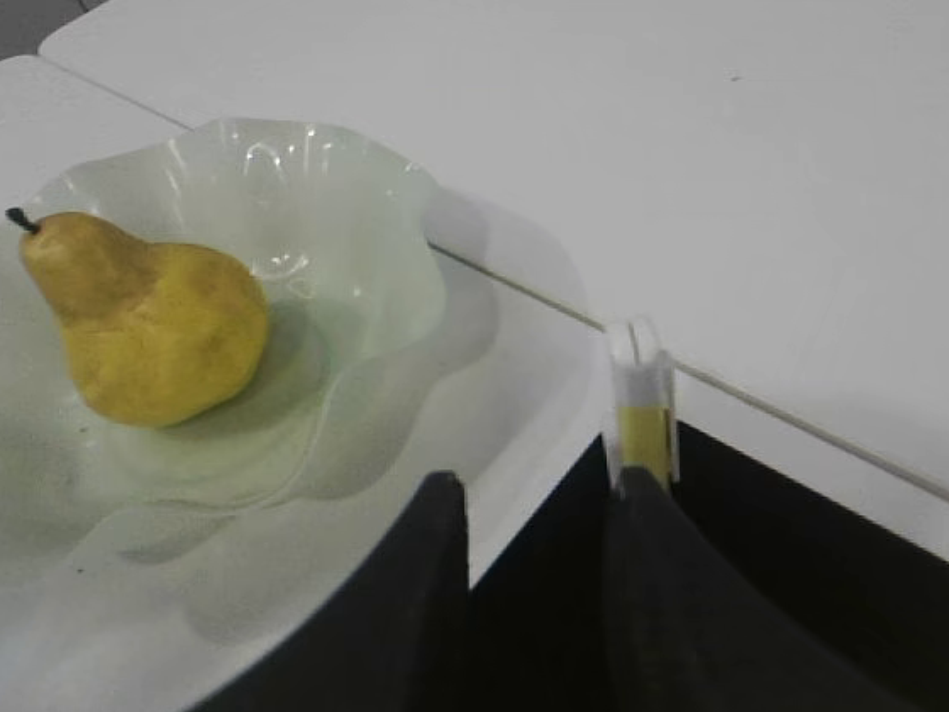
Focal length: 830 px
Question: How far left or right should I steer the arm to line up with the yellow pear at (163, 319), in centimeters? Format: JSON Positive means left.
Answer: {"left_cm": 12.3}

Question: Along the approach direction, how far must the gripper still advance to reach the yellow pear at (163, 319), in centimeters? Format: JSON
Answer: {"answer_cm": 16.7}

